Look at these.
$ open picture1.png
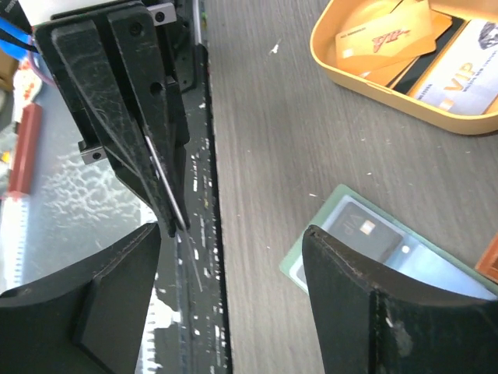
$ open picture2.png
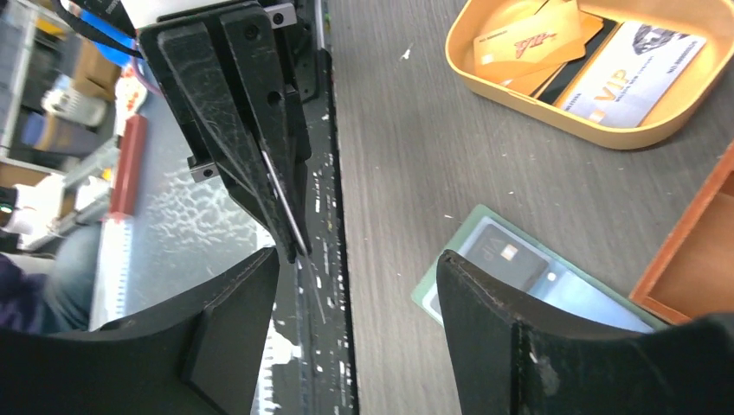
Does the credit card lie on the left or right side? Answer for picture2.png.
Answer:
Right
